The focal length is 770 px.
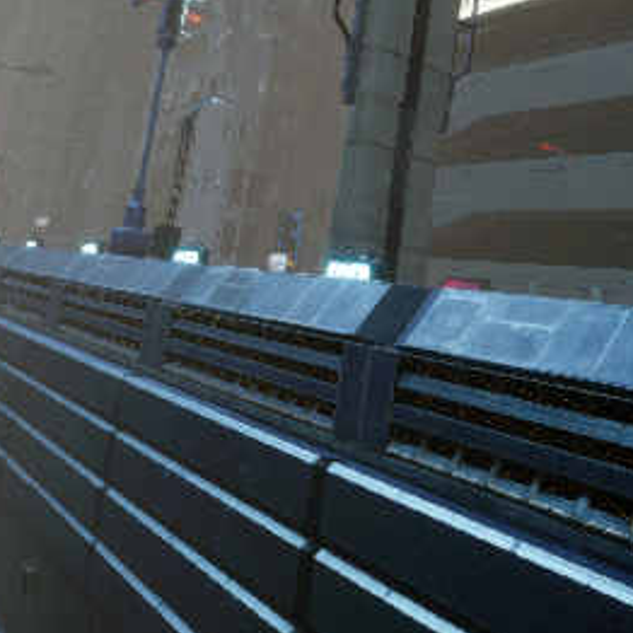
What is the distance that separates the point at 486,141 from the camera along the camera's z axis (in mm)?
25067

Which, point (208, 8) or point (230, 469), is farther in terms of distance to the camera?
point (208, 8)

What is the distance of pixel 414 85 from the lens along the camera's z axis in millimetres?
14341

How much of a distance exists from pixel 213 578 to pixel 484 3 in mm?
19406

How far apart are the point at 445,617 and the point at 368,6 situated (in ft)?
34.8

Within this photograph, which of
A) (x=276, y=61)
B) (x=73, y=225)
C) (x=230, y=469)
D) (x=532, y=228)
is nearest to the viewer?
(x=230, y=469)

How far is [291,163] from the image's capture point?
46.1m

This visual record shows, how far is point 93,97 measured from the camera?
5374 cm

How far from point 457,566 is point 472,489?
32.9 inches

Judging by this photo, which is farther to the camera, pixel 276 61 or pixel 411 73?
pixel 276 61

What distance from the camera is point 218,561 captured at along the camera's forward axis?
11372 mm

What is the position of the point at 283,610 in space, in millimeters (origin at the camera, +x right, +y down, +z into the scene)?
(-411, 3374, 10074)

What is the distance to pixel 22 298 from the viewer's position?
21.5 m

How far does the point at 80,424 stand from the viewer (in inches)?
612

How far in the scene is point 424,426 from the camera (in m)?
8.79

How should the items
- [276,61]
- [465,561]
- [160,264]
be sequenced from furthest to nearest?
[276,61] → [160,264] → [465,561]

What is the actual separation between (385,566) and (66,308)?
12.5m

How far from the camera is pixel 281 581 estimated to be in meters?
9.82

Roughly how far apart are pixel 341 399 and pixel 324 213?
37.2 meters

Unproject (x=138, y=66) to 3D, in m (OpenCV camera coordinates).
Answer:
(-13.67, -19.24, 56.41)

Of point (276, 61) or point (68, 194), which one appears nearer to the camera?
point (276, 61)

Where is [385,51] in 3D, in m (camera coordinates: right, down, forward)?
(1.30, -5.03, 14.00)

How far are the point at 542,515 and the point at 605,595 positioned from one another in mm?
1137
